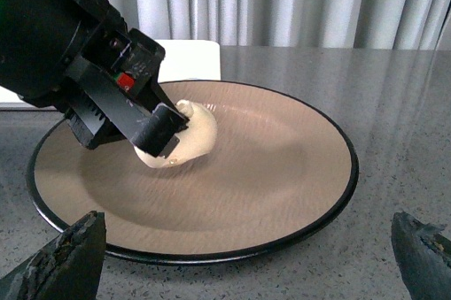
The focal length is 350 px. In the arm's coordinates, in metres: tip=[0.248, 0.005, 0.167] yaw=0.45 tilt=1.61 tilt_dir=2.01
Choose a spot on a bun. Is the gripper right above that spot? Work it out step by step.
Bun: pixel (191, 134)
Spot straight below the gripper: below the picture
Error right in the picture ≈ -0.021 m
Error up in the picture ≈ 0.128 m
Picture right, in the arm's axes = (cos(yaw), sin(yaw)) = (cos(0.45), sin(0.45)) = (0.900, 0.435)
Picture up, in the arm's axes = (-sin(yaw), cos(yaw)) = (-0.435, 0.900)
Move = error right * picture right + error up * picture up = -0.021 * (0.900, 0.435) + 0.128 * (-0.435, 0.900) = (-0.075, 0.106) m
New position = tip + move = (0.248, 0.005) + (-0.075, 0.106) = (0.173, 0.111) m
Length of the move = sqrt((-0.075)^2 + 0.106^2) = 0.130 m
Lined up (within 0.02 m)? 0.130 >= 0.02, so no
